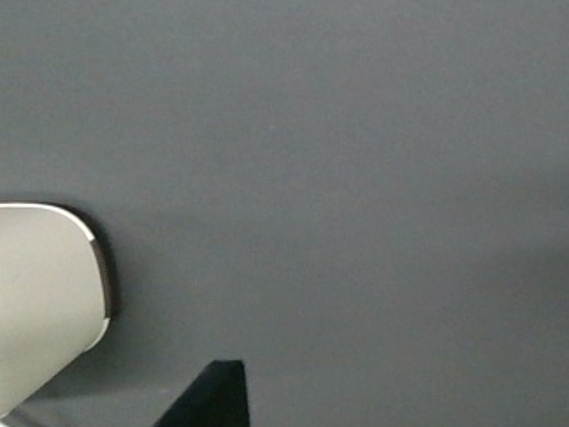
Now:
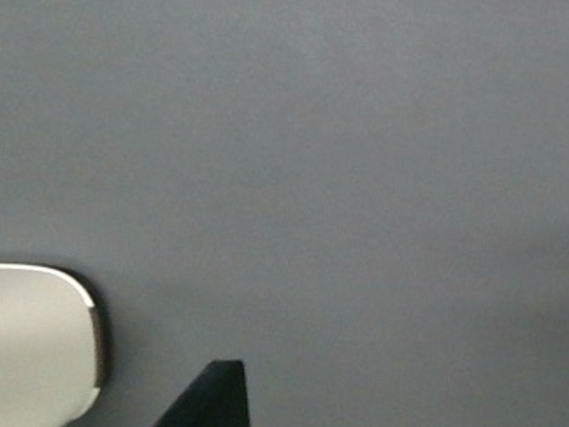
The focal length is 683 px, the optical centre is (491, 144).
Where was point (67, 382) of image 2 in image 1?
[75, 312]
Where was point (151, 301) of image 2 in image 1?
[151, 231]
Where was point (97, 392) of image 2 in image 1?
[107, 323]
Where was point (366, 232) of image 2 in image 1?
[359, 150]
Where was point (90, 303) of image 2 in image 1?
[90, 236]
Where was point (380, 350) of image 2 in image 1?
[381, 266]
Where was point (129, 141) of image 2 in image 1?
[111, 72]
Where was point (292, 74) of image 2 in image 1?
out of view
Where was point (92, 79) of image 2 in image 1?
[66, 11]
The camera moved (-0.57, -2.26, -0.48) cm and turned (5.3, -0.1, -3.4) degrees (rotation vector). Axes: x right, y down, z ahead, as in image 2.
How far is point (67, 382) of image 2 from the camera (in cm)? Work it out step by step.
Same point in image 1: (75, 312)
Lens distortion: too large to triangulate
Depth ~ 51.9 cm
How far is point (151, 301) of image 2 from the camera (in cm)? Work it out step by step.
Same point in image 1: (151, 231)
Lens distortion: small
Without the rotation = (151, 231) rotated by (-5.3, 0.1, 3.4) degrees = (141, 275)
Parallax in y = 275 - 301 = -26 px
Pixels from centre = 275 - 144 = 131 px
Depth = (focal length * move down - pixels from centre * move ahead) / parallax = (683 * (-2.26) - 131 * (-0.48)) / (-26) = (-1543.58 - (-62.88)) / (-26) = -1480.7 / (-26) = 57.0 cm
